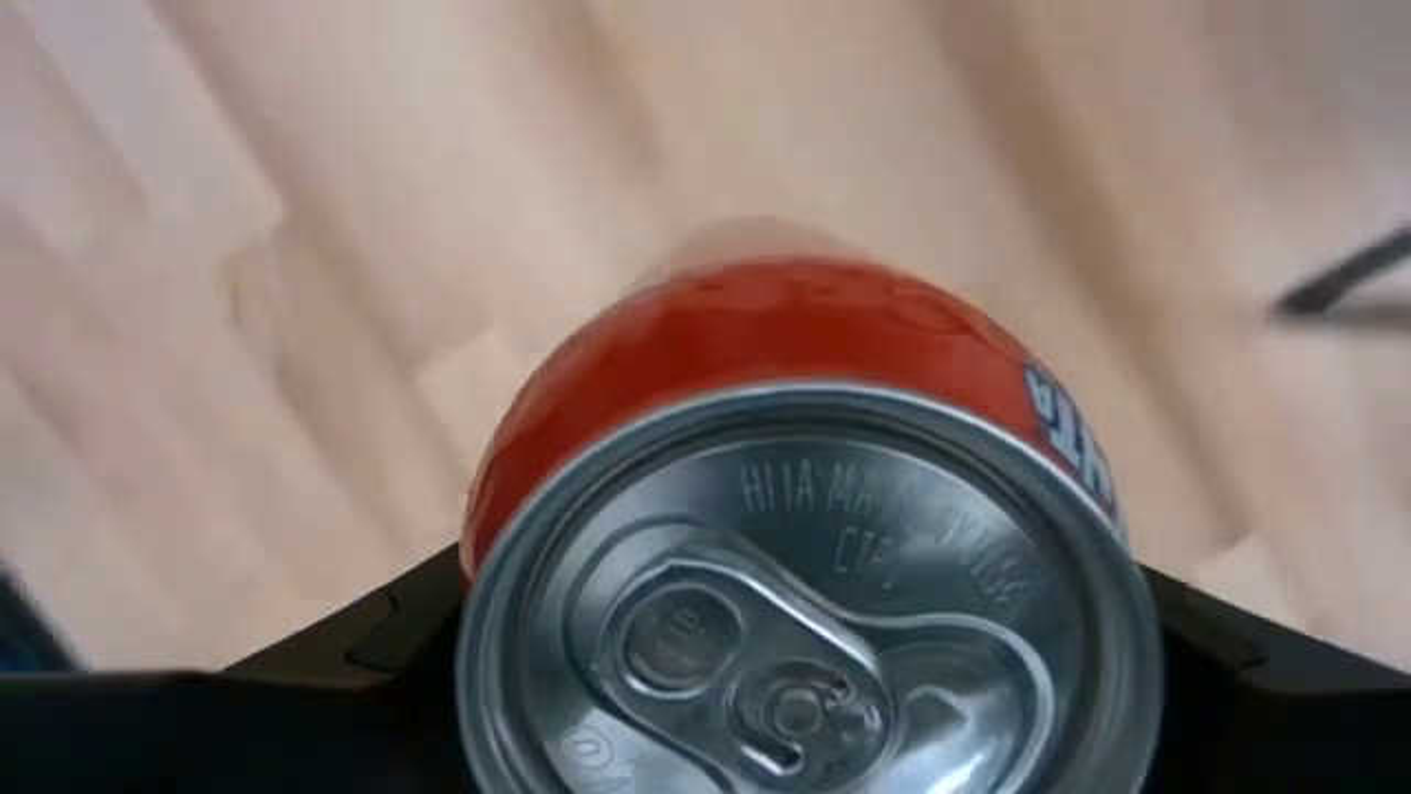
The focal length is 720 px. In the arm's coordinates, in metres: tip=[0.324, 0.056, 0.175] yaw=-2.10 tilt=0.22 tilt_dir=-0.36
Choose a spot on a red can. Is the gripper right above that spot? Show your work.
Red can: pixel (796, 475)
Where the gripper would land: (767, 523)
Gap right in the picture ~ 0.000 m
Gap up in the picture ~ 0.017 m
Picture right, in the arm's axes = (cos(yaw), sin(yaw)) = (cos(-2.10), sin(-2.10)) = (-0.505, -0.863)
Picture up, in the arm's axes = (-sin(yaw), cos(yaw)) = (0.863, -0.505)
Move = gap right * picture right + gap up * picture up = 0.000 * (-0.505, -0.863) + 0.017 * (0.863, -0.505) = (0.015, -0.009) m
Target = tip + move = (0.324, 0.056) + (0.015, -0.009) = (0.339, 0.047) m
Length of the move = sqrt(0.015**2 + (-0.009)**2) = 0.017 m
Lined up (within 0.02 m)? 0.017 < 0.02, so yes
